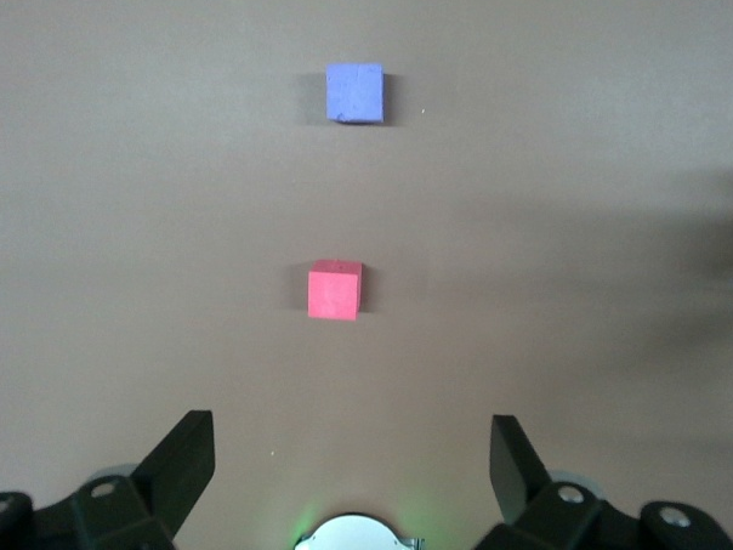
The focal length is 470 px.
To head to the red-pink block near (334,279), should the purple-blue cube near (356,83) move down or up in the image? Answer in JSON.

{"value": "down"}

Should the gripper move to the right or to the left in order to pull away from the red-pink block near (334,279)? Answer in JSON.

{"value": "right"}

